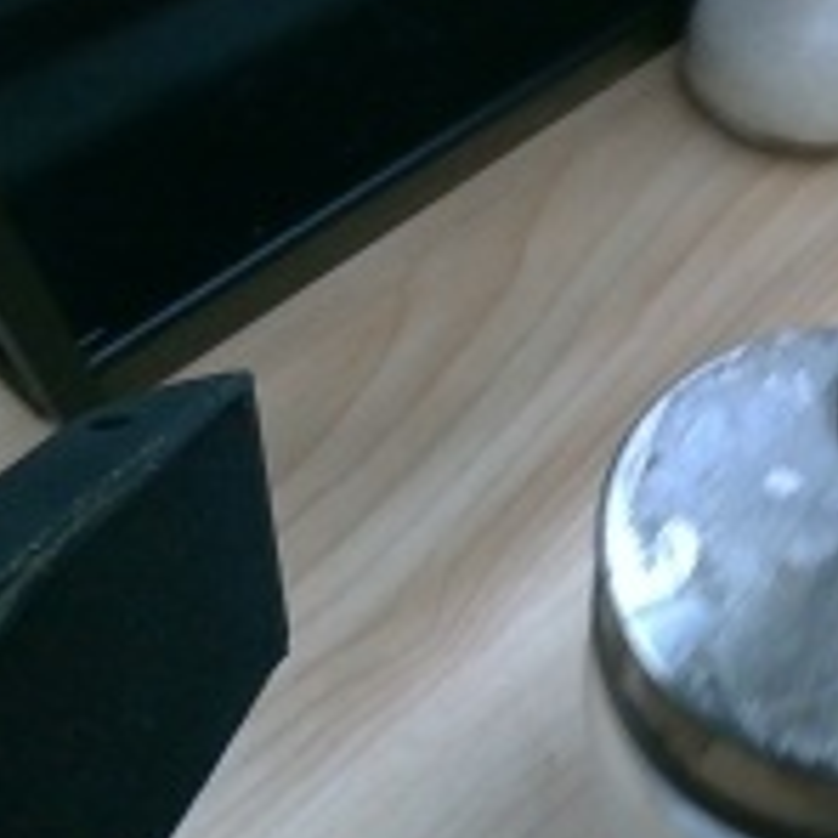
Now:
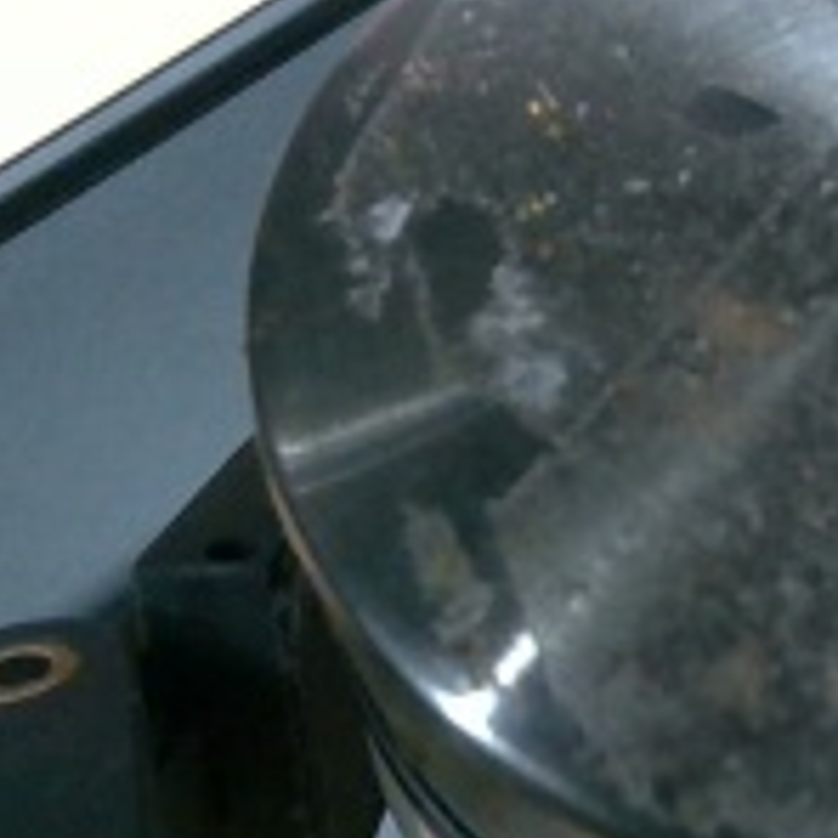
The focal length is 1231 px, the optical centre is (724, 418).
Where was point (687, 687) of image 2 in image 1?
moved
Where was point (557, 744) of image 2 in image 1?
moved
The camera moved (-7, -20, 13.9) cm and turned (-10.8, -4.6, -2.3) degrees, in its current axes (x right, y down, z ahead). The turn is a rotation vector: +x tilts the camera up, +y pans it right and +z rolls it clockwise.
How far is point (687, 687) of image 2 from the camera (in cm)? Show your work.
Same point in image 1: it moved, so can't triangulate
Estimated depth ≈ 5.8 cm
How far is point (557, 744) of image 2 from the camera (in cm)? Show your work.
Same point in image 1: it moved, so can't triangulate
Estimated depth ≈ 5.7 cm
